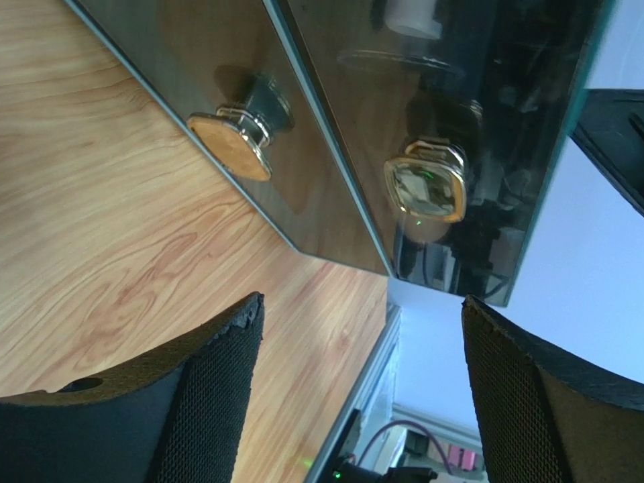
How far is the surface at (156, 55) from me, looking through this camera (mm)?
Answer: I'd estimate 157 mm.
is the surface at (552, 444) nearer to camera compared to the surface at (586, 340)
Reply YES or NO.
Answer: YES.
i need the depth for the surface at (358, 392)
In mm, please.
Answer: 625 mm or so.
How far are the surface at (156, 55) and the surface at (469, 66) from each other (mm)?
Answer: Approximately 109 mm.
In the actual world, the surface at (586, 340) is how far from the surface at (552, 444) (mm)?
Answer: Close to 678 mm.
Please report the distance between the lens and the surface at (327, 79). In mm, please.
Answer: Around 133 mm.
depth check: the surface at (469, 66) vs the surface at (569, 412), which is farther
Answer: My answer is the surface at (469, 66).
